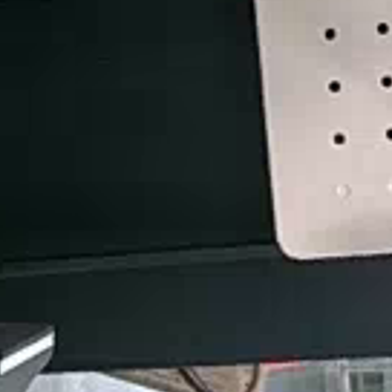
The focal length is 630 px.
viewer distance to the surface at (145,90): 39.3 centimetres
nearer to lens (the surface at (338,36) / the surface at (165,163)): the surface at (338,36)
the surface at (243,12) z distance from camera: 36.7 centimetres
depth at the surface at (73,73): 40.5 centimetres
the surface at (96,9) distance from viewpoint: 39.4 centimetres
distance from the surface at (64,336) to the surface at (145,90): 16.8 centimetres
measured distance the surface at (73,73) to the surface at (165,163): 7.9 centimetres
